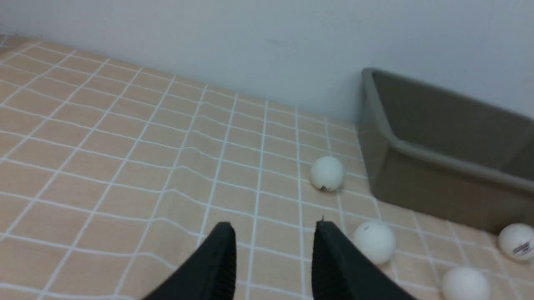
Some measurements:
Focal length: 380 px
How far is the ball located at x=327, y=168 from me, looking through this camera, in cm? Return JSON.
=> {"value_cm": 42.4}
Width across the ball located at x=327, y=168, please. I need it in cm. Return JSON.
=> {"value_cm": 3.8}
